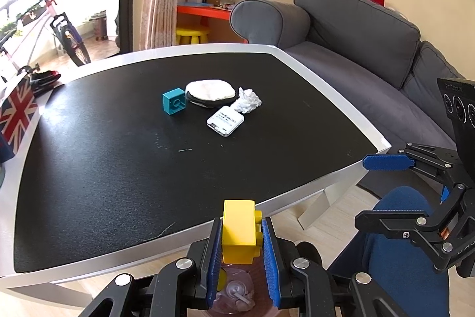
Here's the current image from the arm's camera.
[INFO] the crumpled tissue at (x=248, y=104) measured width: 3.6 cm
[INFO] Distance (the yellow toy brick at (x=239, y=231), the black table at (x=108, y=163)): 20.8 cm
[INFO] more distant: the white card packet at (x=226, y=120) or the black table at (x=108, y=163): the white card packet
